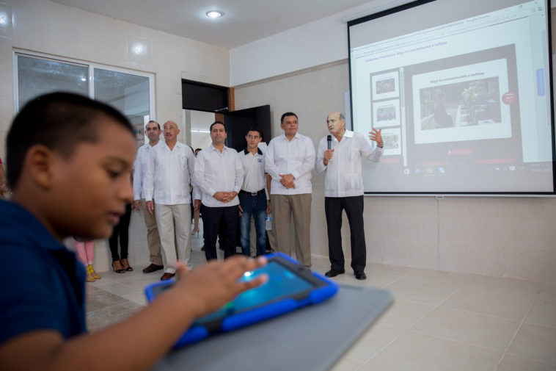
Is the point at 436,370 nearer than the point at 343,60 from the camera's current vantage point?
Yes

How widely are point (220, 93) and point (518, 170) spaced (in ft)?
13.6

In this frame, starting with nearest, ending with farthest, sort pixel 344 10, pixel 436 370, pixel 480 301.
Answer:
pixel 436 370 < pixel 480 301 < pixel 344 10

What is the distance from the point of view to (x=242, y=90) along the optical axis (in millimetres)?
5699

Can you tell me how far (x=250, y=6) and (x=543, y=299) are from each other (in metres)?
4.09

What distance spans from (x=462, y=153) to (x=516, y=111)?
0.57 metres

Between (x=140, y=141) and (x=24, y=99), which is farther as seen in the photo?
(x=140, y=141)

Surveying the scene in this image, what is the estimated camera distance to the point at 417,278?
3.61 m

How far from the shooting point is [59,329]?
1.52 feet

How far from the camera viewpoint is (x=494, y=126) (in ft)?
11.2

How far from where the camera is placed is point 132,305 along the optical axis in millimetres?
3111

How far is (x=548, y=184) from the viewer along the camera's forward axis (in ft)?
10.6

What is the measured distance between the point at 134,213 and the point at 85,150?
4.35 metres

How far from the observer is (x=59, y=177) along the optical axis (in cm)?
53

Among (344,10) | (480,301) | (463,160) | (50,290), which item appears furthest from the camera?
(344,10)

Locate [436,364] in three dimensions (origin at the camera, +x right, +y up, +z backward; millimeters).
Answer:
(849, -957, -1968)

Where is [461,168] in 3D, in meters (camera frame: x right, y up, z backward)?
(1.80, 0.17, -3.63)

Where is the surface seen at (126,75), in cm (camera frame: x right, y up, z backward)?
(-193, 140, -469)

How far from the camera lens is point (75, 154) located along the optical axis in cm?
54

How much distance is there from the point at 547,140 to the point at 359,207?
67.8 inches

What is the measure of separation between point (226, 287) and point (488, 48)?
381 centimetres

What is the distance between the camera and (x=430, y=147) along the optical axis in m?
3.79

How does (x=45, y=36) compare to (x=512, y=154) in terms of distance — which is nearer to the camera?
(x=512, y=154)
